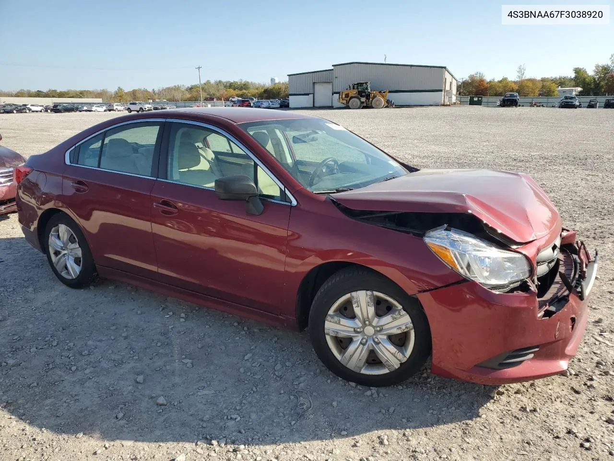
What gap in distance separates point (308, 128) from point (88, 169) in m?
2.02

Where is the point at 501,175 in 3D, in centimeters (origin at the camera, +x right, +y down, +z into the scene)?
(155, -44, 371)

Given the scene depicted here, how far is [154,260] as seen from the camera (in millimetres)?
3785

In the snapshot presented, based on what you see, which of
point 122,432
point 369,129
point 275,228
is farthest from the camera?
point 369,129

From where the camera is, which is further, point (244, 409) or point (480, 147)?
point (480, 147)

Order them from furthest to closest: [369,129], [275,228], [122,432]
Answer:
[369,129] > [275,228] > [122,432]

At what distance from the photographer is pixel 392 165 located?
4.07 meters

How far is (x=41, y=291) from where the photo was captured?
177 inches

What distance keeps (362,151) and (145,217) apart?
6.34 feet

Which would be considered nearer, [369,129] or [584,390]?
[584,390]

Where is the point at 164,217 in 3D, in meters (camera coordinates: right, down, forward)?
(-1.10, -0.10, 3.59)

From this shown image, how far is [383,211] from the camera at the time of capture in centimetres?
277

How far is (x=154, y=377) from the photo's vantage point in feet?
10.3

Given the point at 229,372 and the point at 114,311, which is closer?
the point at 229,372

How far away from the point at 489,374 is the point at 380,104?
50.6 metres

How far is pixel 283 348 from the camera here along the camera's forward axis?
346cm

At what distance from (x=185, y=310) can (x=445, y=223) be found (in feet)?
7.96

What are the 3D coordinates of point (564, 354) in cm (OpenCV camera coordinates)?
(148, 71, 268)

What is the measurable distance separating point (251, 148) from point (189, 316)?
157 centimetres

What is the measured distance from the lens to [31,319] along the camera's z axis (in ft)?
12.9

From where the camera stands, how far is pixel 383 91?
56.2m

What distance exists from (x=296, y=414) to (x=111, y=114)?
186 feet

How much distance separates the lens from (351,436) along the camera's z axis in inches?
101
